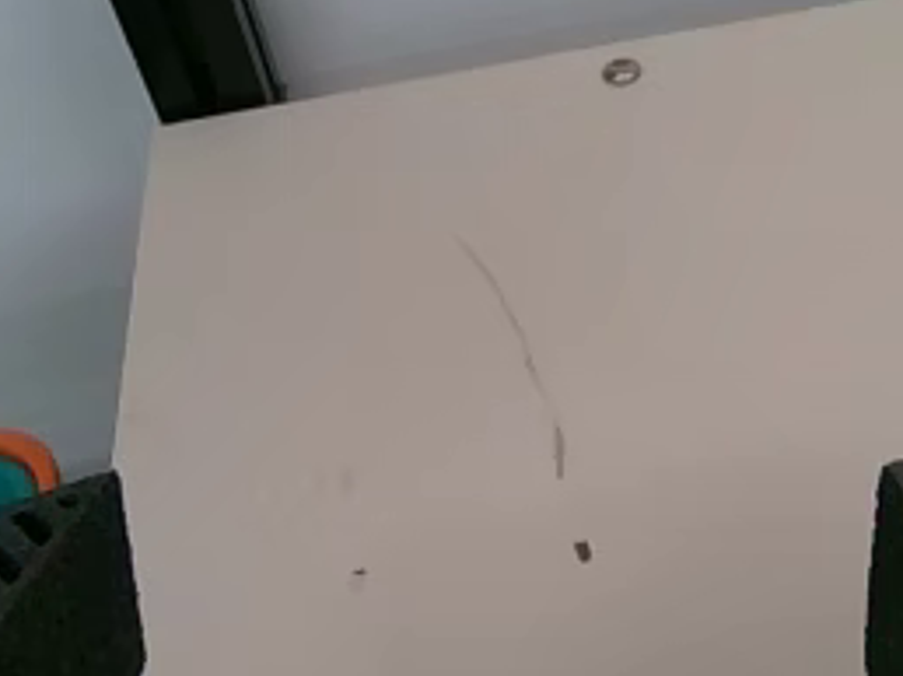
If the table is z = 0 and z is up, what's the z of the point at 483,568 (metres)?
0.000 m
